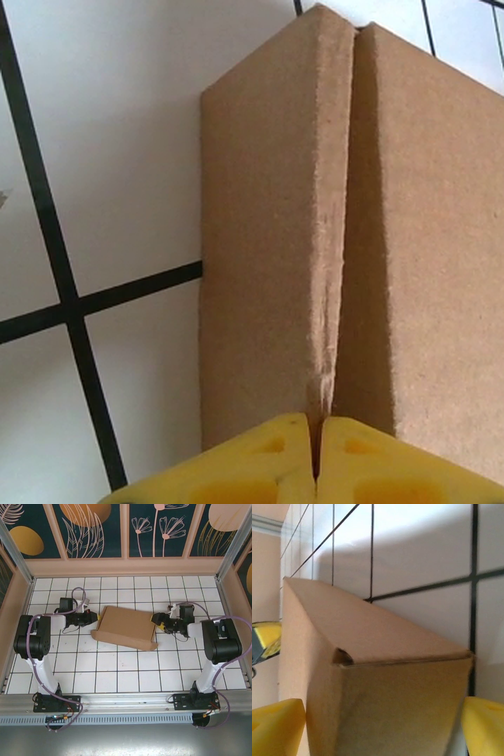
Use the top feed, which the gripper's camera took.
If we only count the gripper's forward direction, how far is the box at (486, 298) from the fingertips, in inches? ~2.0 in
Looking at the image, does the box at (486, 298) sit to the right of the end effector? yep
